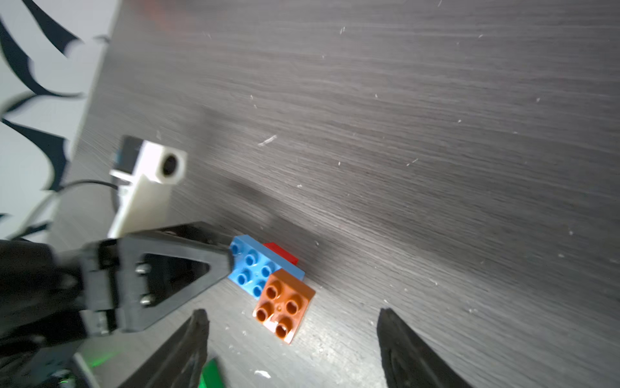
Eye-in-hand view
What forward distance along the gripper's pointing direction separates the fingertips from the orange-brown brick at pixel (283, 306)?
Close to 3.6 centimetres.
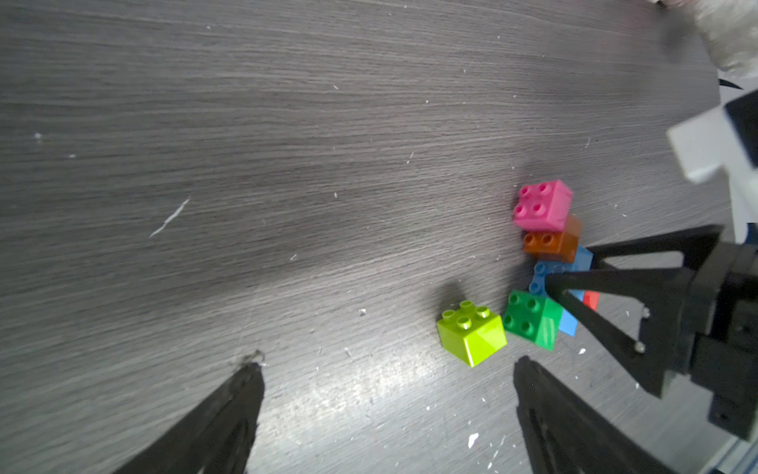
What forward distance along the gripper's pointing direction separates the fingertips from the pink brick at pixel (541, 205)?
Close to 12.1 centimetres.
